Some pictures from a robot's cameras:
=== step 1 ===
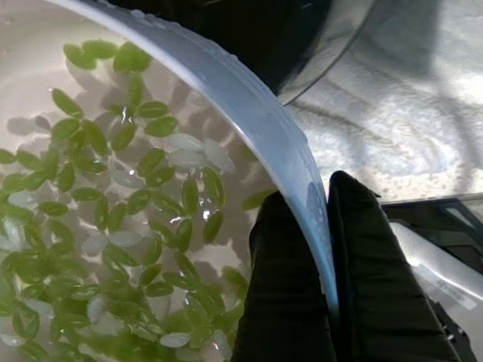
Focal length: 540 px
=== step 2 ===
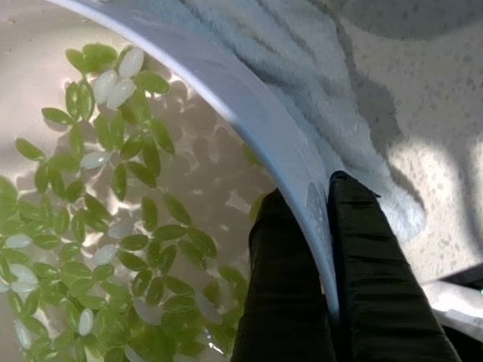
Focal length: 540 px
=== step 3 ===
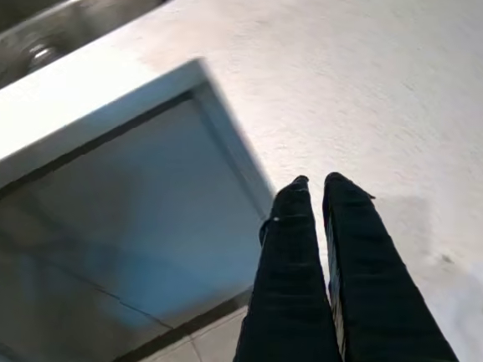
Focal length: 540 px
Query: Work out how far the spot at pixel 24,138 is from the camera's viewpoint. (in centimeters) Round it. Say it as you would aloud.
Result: sixty-one centimetres
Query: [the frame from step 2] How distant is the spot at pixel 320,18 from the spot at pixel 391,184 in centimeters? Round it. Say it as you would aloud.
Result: ten centimetres
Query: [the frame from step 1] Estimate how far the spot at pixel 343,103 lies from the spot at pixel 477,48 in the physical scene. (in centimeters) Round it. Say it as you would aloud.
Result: eight centimetres
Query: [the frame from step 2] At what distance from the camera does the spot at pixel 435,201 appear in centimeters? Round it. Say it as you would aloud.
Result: thirty centimetres
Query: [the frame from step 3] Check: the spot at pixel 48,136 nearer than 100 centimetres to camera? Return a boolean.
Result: true
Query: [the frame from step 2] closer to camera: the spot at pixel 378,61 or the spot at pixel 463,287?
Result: the spot at pixel 378,61
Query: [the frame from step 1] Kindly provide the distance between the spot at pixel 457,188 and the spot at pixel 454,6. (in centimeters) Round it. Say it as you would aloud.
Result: eleven centimetres
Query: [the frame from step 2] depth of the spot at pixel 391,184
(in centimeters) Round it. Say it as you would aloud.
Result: twenty-nine centimetres
